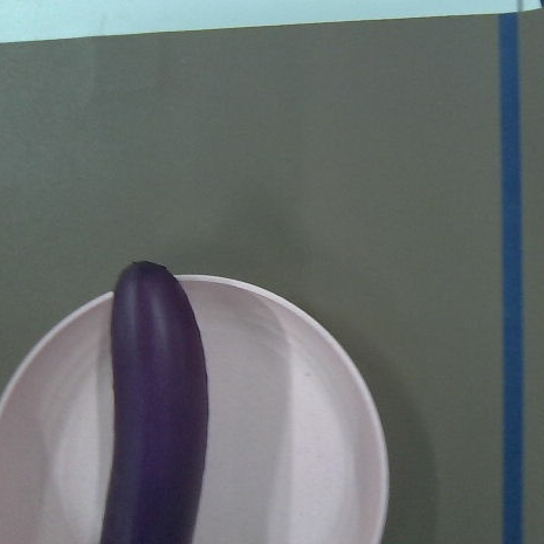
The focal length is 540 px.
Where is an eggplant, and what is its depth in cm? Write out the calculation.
Pixel: (159, 379)
Endpoints: (114, 402), (208, 406)
Size in pixels = sqrt((208 - 114)^2 + (406 - 402)^2) = 94 px
True size ≈ 3.7 cm
Distance from the camera = focal length * true size / size in pixels = 540 * 3.7 / 94 = 21.3 cm
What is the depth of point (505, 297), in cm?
27.5
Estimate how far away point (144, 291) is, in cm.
22.2
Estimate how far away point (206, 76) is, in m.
0.297
